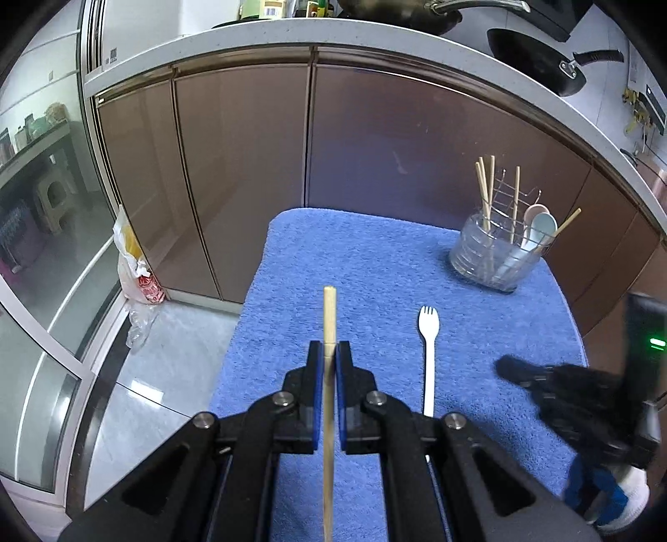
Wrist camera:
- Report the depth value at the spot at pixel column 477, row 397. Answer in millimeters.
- around 245 mm
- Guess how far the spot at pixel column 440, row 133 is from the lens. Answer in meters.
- around 0.329 m
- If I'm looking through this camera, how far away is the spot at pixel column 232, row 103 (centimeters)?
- around 32.9 cm
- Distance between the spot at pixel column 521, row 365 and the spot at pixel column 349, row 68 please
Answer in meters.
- around 0.417 m
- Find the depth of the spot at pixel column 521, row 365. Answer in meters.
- around 0.161 m
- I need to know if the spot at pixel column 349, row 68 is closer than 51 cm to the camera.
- yes
